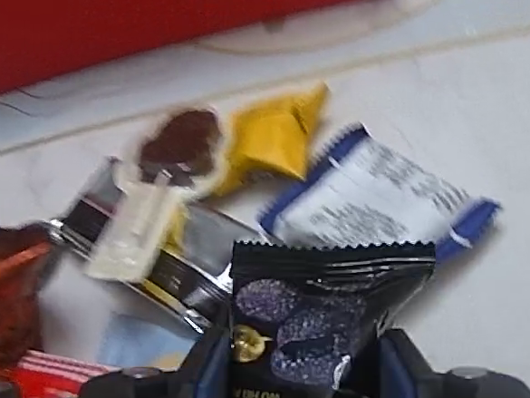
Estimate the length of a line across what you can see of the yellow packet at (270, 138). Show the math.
True span ≈ 3.6 cm
Endpoints: (230, 130), (308, 147)
Span in the image = √((308 − 230)² + (147 − 130)²) = 80 px
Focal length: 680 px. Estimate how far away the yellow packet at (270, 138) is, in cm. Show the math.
Distance from the camera = focal length × true span / span in the image = 680 × 3.6 / 80 = 30.6 cm
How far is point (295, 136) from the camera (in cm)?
29.2
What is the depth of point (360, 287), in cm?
14.5
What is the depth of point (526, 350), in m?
0.231
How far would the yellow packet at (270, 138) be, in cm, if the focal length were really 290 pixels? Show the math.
Distance from the camera = focal length × true span / span in the image = 290 × 3.6 / 80 = 13.1 cm
